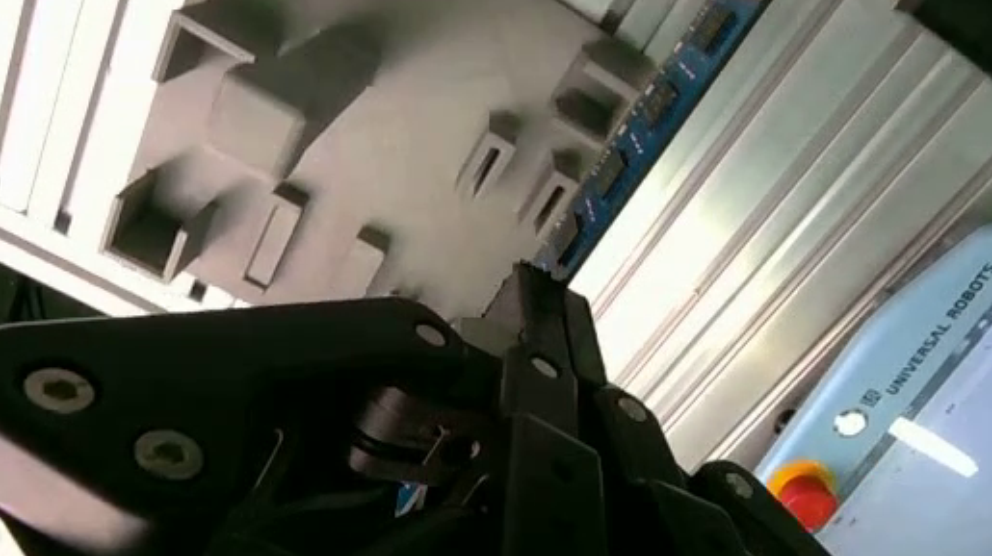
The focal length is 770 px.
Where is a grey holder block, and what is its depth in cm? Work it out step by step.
Position in the image: (153, 239)
Endpoints: (114, 202), (201, 246)
Apparent size = √((201 − 114)² + (246 − 202)²) = 97 px
Real size ≈ 4.6 cm
Depth = focal length × real size ÷ apparent size = 770 × 4.6 ÷ 97 = 36.5 cm
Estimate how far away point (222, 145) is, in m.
0.241
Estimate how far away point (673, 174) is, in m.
0.383
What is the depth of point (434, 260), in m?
0.409
